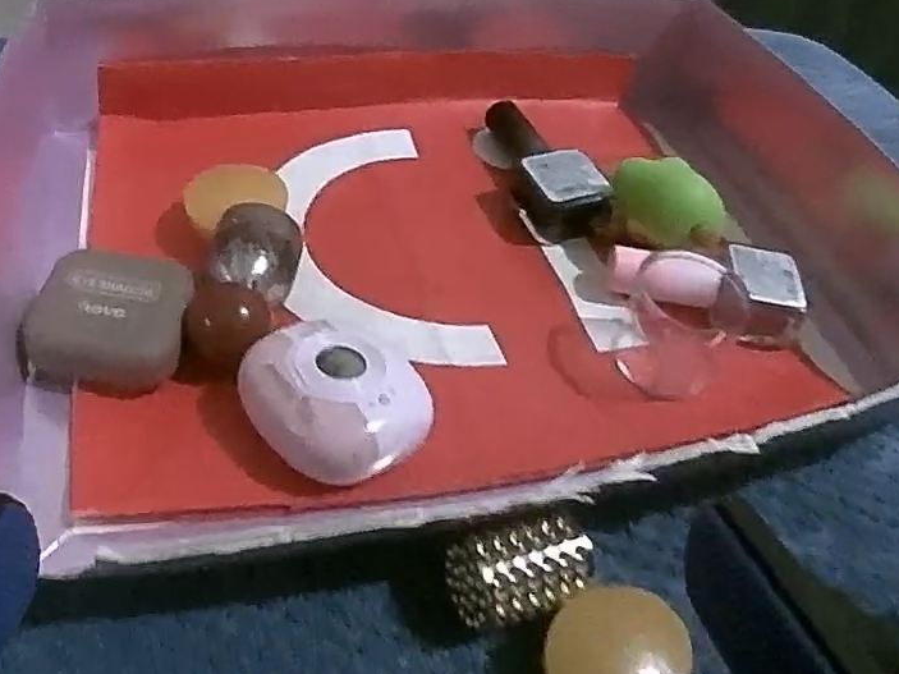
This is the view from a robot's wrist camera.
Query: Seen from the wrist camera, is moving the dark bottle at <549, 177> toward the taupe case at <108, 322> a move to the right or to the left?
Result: left
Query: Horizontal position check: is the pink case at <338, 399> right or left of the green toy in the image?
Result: left
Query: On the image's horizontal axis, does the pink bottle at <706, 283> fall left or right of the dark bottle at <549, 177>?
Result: right
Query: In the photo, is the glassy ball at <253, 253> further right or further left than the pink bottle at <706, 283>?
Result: left
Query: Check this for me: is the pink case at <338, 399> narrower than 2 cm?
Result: no
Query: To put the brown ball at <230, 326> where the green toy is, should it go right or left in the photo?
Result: right
